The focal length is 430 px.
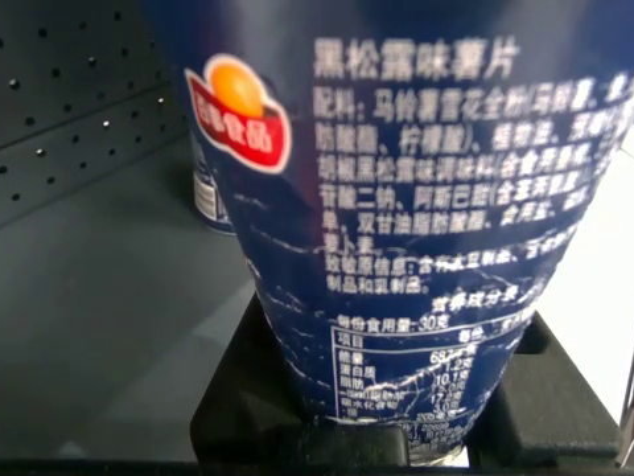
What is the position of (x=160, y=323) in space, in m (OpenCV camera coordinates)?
(-0.097, 0.053, 0.275)

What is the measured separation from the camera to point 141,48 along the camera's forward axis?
12.47 inches

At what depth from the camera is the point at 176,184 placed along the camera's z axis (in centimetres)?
35.8

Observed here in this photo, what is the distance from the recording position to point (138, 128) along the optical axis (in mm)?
348

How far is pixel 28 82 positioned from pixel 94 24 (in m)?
0.055

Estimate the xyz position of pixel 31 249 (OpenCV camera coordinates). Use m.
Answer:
(-0.185, 0.007, 0.289)

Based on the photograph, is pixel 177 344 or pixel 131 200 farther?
pixel 131 200

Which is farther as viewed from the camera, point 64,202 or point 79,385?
point 64,202

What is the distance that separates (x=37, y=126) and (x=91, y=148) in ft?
0.142

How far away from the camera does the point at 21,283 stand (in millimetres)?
271

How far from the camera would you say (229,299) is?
298 millimetres

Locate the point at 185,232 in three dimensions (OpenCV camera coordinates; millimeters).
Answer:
(-97, -4, 328)

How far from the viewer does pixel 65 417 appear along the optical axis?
22.7cm

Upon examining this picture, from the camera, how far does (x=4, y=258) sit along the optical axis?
0.280 metres

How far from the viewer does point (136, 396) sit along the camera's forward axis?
242mm

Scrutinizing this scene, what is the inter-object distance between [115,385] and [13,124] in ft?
0.551

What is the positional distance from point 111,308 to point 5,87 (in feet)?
0.460

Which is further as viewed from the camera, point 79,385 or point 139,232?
point 139,232

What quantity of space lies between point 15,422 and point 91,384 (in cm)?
3.6

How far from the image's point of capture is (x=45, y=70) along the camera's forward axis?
0.886 ft

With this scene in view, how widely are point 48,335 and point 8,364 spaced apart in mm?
23
